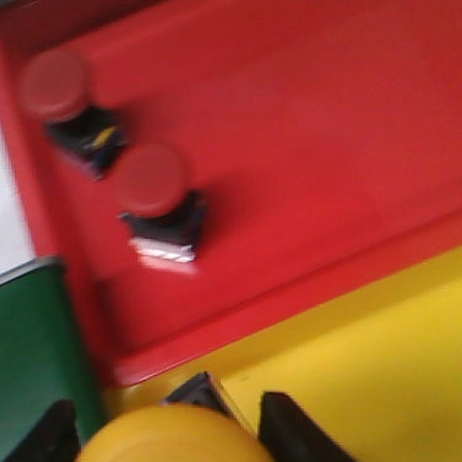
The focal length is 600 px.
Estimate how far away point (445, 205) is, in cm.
33.6
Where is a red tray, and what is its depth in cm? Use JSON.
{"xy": [359, 137], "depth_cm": 35.5}
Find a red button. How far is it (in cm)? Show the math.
Position in the image: (54, 79)
Edge pixels: (55, 49), (55, 121)
Apparent size = 121 − 49 = 72 px
Real size ≈ 3.9 cm
Depth = focal length × real size ÷ apparent size = 600 × 3.9 ÷ 72 = 32.5 cm
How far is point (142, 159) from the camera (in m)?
0.286
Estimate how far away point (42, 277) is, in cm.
28.3
